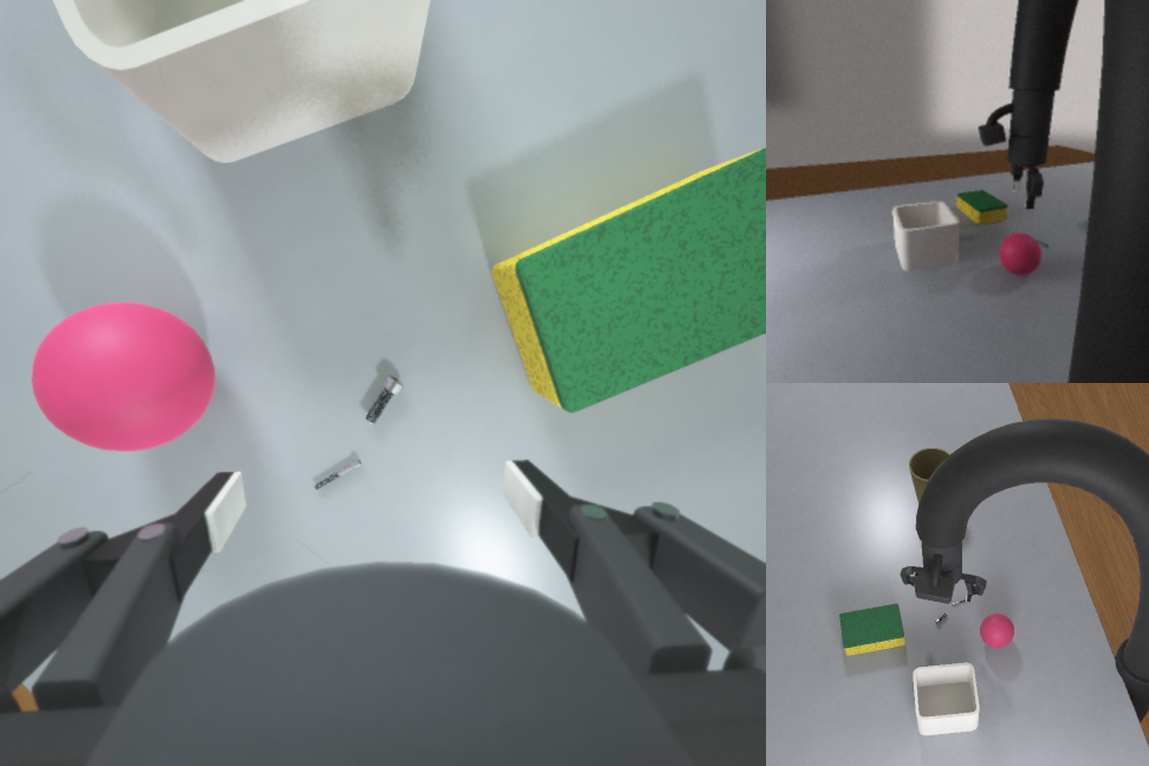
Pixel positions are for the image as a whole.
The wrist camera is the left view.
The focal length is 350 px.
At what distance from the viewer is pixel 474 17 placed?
0.136 m

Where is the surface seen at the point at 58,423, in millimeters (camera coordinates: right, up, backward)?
(-106, -13, -116)

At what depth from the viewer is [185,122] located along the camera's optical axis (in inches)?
4.40

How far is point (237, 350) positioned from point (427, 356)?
89 millimetres

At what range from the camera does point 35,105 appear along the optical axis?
139 mm

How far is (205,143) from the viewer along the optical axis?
0.127 m

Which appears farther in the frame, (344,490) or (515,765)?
(344,490)

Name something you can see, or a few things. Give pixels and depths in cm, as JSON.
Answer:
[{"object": "ball", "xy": [123, 376], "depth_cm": 11.3}, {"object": "sponge", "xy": [643, 286], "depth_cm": 13.0}, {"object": "bolt", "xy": [385, 397], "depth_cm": 16.5}]

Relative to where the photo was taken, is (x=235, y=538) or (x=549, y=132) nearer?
(x=549, y=132)

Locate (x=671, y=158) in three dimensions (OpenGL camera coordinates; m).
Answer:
(0.122, 0.095, -0.150)

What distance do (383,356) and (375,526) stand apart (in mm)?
92

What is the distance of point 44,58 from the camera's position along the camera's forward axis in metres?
0.136

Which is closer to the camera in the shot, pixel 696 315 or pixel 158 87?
pixel 158 87

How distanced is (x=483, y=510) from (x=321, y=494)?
0.086m

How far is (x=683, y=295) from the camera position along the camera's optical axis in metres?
0.131

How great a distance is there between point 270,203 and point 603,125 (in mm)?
142

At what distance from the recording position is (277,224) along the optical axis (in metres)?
0.152

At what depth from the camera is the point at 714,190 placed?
0.123m
